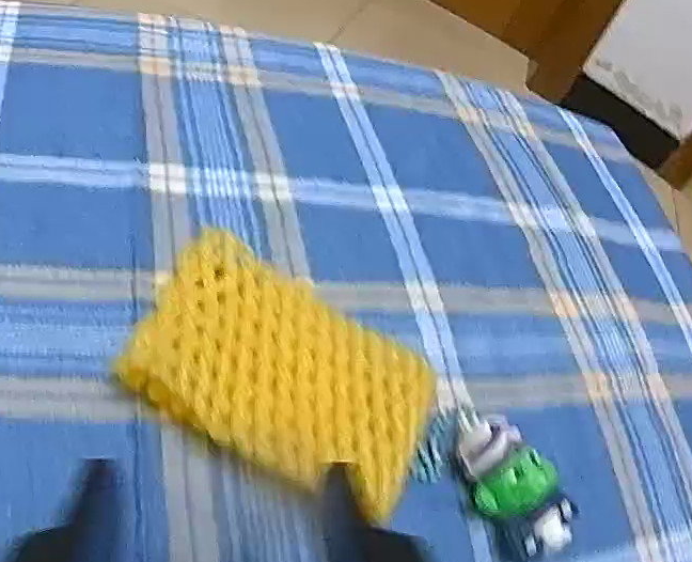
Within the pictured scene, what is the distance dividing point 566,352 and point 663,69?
1.617 meters

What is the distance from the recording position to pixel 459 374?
0.698ft

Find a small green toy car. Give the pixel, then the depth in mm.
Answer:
[515, 497], 174 mm

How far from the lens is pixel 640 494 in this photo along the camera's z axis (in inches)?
8.33

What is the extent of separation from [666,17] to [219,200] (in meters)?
1.631

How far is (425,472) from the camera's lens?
7.28 inches

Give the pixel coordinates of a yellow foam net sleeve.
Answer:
[278,369]

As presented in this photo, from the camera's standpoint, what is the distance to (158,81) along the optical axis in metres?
0.250

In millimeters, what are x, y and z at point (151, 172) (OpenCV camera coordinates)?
(-66, -38, 217)

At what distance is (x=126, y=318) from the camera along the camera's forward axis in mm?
179

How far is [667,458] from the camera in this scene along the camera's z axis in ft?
0.747

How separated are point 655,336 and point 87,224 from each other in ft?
0.775

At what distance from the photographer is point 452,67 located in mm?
1596

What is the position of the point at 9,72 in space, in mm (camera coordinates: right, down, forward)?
(-129, -84, 225)

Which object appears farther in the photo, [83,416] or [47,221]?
[47,221]

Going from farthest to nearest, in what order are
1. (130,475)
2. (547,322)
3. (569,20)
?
1. (569,20)
2. (547,322)
3. (130,475)

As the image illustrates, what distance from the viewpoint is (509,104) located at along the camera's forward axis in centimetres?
34.8

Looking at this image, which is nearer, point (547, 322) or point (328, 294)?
point (328, 294)

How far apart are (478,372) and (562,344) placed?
46 mm
